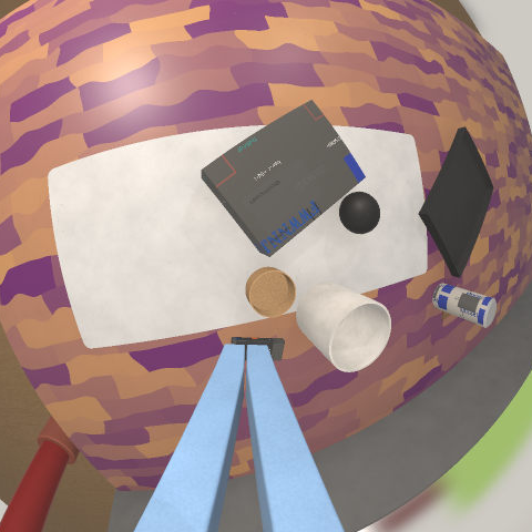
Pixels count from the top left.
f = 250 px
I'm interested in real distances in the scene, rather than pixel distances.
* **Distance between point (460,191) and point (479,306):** 252 mm
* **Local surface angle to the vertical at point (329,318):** 0°
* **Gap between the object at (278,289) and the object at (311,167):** 20 mm
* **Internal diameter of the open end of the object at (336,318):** 82 mm
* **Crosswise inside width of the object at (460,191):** 177 mm
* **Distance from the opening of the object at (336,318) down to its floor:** 96 mm
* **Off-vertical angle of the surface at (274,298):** 89°
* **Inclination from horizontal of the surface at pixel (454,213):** 0°
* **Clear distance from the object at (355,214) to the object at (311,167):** 9 mm
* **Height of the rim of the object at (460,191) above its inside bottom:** 20 mm
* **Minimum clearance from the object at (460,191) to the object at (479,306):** 30 mm
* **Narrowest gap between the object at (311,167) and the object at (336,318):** 83 mm
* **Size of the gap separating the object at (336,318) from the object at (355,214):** 73 mm
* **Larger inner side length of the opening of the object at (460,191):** 281 mm
